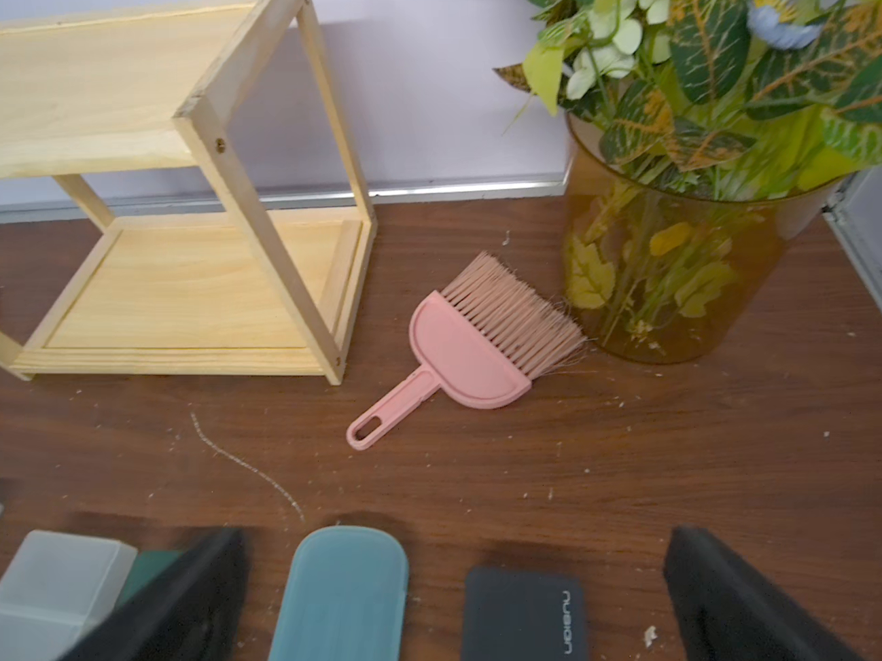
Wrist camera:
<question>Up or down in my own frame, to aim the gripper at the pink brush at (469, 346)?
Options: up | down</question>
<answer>down</answer>
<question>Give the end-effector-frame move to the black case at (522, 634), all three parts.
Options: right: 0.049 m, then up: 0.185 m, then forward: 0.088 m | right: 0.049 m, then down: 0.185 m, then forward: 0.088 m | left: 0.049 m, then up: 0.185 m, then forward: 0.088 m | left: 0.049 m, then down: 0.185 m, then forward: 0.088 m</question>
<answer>right: 0.049 m, then down: 0.185 m, then forward: 0.088 m</answer>
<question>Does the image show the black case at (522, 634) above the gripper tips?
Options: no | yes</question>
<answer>no</answer>
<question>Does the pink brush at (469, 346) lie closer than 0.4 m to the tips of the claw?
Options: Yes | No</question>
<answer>Yes</answer>
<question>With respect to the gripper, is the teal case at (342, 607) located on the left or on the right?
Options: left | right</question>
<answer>left</answer>
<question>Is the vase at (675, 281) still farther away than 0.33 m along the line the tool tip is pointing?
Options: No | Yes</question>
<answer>No</answer>
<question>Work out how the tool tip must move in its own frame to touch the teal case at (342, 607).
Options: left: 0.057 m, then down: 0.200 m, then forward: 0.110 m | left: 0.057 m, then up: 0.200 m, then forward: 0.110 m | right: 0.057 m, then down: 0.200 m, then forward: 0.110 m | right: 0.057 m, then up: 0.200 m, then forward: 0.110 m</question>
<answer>left: 0.057 m, then down: 0.200 m, then forward: 0.110 m</answer>
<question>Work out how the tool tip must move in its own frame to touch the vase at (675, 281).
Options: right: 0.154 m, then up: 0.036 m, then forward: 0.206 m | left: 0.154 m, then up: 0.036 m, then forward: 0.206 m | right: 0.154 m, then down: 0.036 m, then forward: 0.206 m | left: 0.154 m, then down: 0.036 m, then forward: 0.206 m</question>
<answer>right: 0.154 m, then down: 0.036 m, then forward: 0.206 m</answer>
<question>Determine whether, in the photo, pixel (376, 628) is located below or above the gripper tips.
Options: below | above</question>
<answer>below</answer>
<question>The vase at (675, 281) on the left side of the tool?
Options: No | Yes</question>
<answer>No</answer>
